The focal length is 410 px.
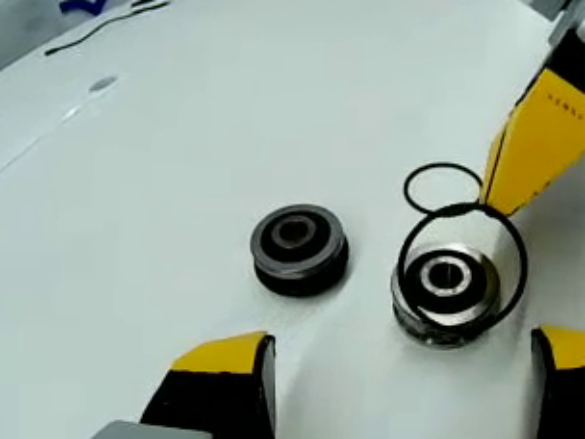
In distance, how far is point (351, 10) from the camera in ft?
1.60

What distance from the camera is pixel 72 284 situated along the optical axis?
0.702 ft

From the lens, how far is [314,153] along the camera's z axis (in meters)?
0.26

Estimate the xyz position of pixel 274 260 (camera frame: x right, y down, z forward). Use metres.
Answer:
(-0.008, 0.018, 0.174)

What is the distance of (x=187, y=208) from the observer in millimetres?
242

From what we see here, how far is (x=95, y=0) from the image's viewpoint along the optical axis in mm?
1945

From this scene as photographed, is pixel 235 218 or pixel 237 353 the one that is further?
pixel 235 218

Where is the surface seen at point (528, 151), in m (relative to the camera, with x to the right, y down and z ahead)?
(0.073, -0.020, 0.111)

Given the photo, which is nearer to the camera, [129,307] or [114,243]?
[129,307]

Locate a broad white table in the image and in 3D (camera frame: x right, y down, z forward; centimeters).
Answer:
(276,101), at (-1.5, -9.4, 32.1)

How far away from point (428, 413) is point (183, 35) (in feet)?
1.86

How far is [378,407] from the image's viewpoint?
136 millimetres

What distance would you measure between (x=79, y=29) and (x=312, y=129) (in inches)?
33.94

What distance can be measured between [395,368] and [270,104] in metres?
0.23

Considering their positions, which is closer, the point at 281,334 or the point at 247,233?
the point at 281,334

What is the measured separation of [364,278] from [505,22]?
0.38 m

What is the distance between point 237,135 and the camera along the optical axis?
29.3cm

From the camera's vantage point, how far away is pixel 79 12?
1901mm
